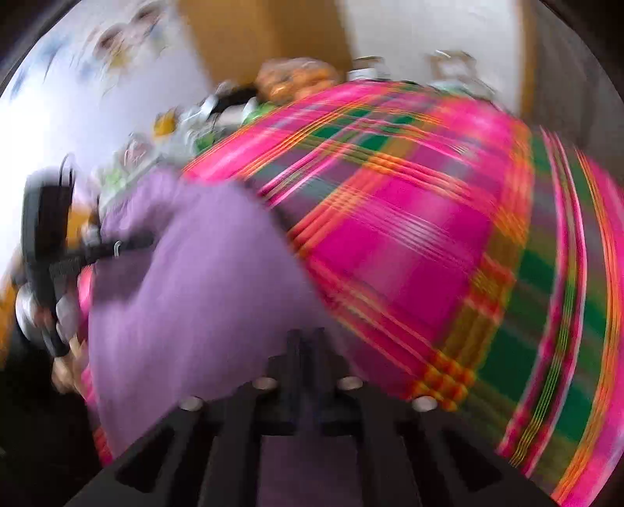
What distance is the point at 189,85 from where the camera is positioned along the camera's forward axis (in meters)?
1.166

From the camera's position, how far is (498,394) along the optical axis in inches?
3.56

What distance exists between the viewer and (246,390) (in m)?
0.081

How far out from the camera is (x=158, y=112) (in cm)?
119.9

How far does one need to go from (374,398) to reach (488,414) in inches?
3.26

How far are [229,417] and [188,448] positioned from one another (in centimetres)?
1.9

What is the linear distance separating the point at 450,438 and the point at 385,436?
0.078 feet

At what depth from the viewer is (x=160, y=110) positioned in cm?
121.1

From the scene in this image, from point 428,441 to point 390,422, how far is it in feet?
0.049

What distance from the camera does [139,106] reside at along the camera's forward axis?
1057 millimetres

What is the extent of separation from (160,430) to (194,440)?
0.012 meters

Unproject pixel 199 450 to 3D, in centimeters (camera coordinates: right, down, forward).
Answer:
(-3.4, 5.5, 5.4)

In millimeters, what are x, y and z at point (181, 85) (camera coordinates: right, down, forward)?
(-946, -1388, 1180)

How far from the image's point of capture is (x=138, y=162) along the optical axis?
4.112ft

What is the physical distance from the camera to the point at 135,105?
1.025 metres

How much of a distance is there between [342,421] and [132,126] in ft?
6.313

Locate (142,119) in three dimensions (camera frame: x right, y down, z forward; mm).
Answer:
(-1176, -1082, 1130)

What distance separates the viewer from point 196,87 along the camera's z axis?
3.822 feet
